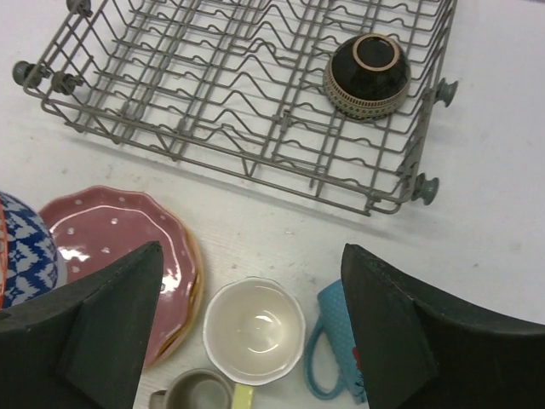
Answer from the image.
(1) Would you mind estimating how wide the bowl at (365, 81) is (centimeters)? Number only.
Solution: 10.5
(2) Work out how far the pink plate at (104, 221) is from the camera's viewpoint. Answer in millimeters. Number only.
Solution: 401
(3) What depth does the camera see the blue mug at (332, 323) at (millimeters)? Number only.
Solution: 348
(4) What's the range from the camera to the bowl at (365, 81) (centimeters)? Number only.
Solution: 43.5
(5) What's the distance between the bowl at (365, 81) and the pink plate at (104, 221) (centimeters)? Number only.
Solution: 33.8
